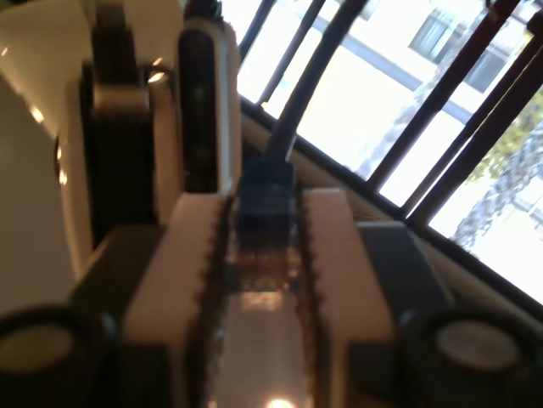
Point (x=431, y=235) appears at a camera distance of 2360 mm.
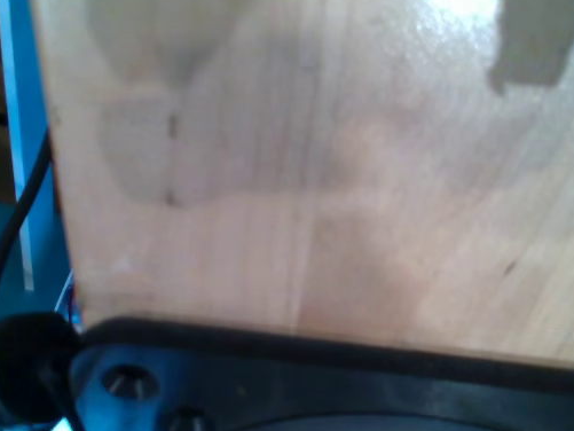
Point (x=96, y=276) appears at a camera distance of 127 mm.
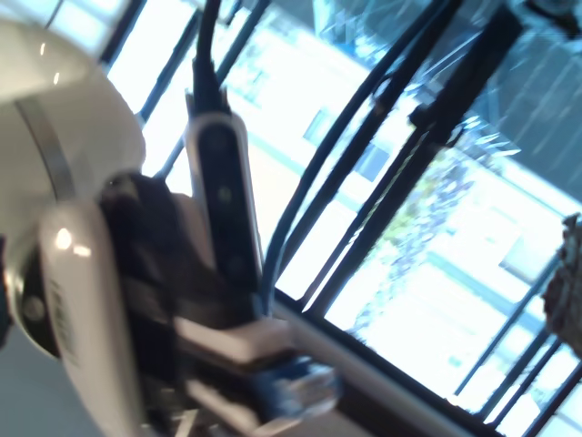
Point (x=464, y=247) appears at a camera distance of 2890 mm.
